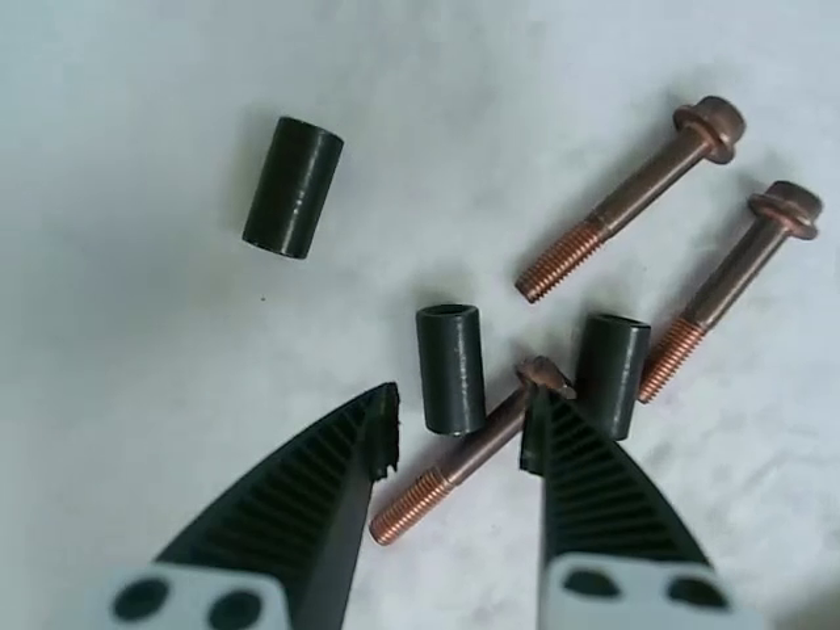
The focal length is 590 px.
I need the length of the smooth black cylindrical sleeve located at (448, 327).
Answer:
0.037 meters
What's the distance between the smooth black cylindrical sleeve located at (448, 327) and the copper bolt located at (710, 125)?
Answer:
0.087 meters
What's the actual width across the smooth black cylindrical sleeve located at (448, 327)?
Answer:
0.017 meters
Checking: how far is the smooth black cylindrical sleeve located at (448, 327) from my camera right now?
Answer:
0.161 meters
